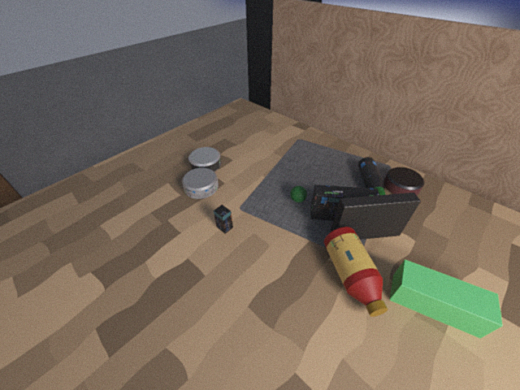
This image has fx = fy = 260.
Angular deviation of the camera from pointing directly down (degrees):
45
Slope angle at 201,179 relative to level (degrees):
0
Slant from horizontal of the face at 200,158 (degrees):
0
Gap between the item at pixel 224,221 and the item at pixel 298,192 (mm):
152
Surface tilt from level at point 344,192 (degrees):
0
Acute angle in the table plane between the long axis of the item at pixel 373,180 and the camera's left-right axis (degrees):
88
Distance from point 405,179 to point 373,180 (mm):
81
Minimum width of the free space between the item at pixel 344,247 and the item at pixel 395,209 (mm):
8
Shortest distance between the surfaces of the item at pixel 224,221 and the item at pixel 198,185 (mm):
86
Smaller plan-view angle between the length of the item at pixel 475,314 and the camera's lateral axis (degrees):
27
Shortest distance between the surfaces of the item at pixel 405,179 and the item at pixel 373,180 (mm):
13
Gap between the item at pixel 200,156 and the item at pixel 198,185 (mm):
8
